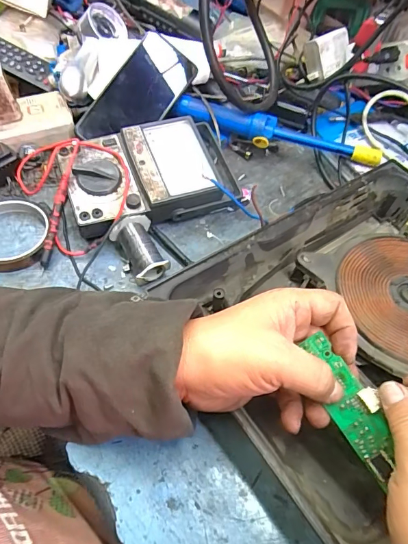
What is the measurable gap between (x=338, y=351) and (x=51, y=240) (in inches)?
11.71

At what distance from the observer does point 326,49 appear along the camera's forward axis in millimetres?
565

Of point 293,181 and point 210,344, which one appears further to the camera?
point 293,181

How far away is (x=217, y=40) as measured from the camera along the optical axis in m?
0.661

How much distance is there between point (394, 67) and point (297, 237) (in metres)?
0.294

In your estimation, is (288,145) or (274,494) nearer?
(274,494)

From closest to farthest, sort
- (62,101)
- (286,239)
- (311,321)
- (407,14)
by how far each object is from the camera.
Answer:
1. (311,321)
2. (286,239)
3. (62,101)
4. (407,14)

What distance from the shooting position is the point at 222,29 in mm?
686

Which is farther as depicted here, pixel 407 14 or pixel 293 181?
pixel 407 14

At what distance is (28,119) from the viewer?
0.508m

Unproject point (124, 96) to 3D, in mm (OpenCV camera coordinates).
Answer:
(-99, -218, 513)

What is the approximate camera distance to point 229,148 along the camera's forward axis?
560 mm

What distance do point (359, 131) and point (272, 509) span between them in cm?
46.5

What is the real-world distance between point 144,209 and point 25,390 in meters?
0.219

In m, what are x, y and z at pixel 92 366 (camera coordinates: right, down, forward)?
(-0.074, 0.062, 0.270)

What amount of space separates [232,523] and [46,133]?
459 mm

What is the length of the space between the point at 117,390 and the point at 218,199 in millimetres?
266

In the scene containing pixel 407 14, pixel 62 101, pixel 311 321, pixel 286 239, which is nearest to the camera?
pixel 311 321

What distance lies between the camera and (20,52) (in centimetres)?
55.4

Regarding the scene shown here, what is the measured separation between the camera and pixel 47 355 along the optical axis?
0.287 m

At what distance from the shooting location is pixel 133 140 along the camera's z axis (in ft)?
1.534

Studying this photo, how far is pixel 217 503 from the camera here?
0.319 meters

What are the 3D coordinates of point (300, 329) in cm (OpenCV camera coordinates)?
(7.0, 4.2, 29.8)
